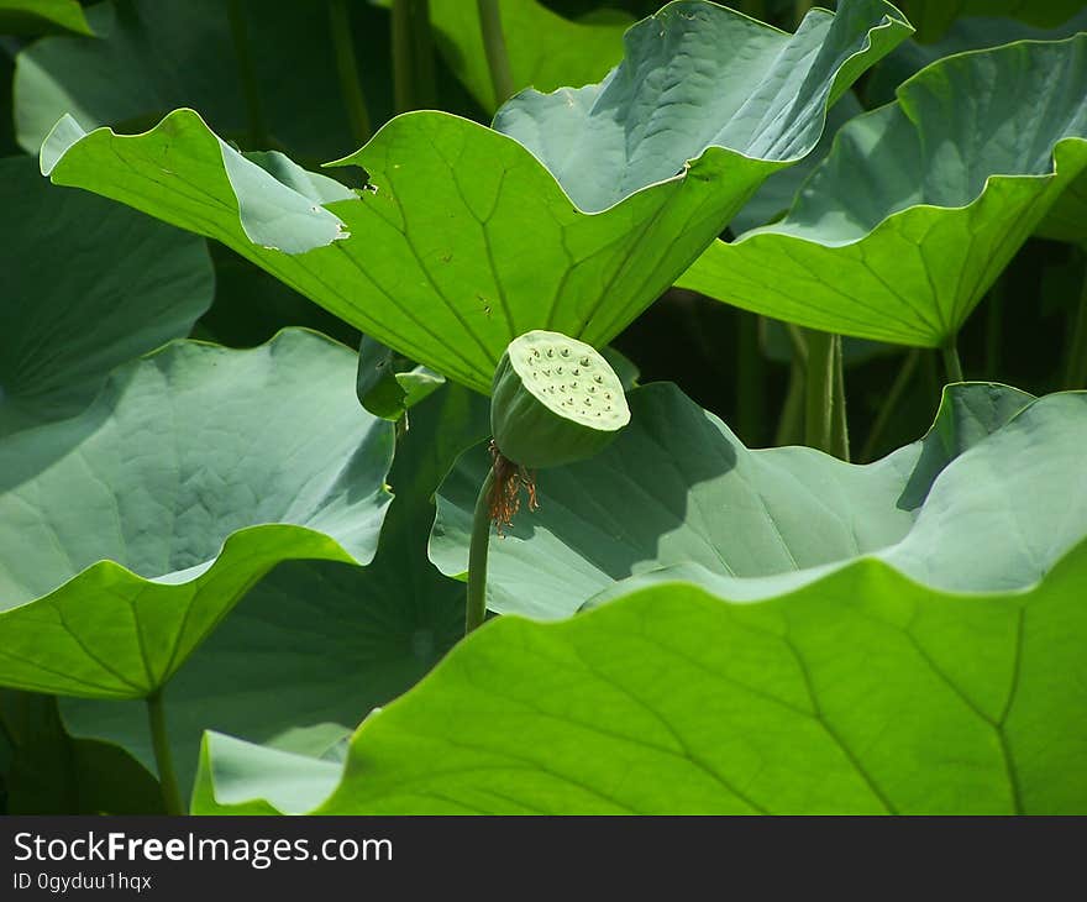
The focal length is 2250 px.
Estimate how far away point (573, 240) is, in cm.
160.1
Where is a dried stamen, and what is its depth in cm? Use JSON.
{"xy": [508, 489], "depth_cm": 150.0}
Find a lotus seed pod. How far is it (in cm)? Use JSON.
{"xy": [555, 402], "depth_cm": 143.6}
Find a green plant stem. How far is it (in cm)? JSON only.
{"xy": [478, 557], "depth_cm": 148.9}
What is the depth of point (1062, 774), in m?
1.27
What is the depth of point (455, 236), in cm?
161.6
